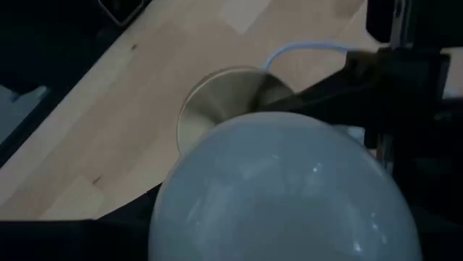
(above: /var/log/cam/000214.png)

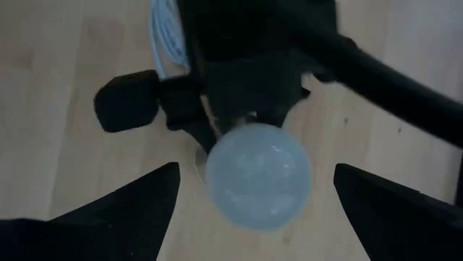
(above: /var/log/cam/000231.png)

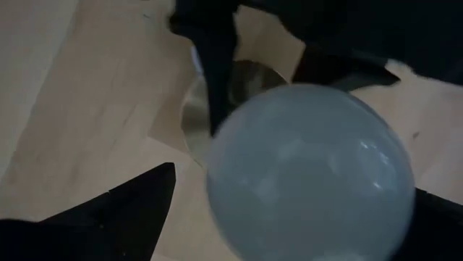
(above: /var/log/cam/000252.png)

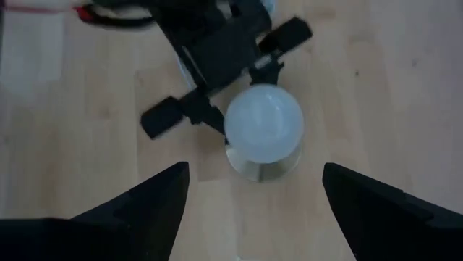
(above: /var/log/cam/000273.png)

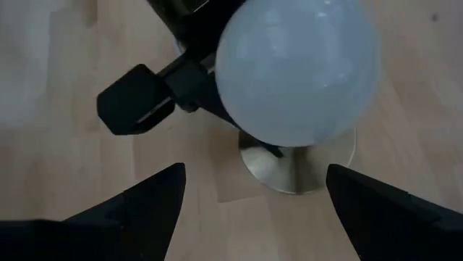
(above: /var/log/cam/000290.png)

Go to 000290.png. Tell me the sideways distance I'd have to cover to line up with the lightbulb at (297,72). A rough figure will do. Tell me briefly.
13 mm to the right or so.
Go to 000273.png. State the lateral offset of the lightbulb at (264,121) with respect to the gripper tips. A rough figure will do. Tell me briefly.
13 mm to the right, roughly.
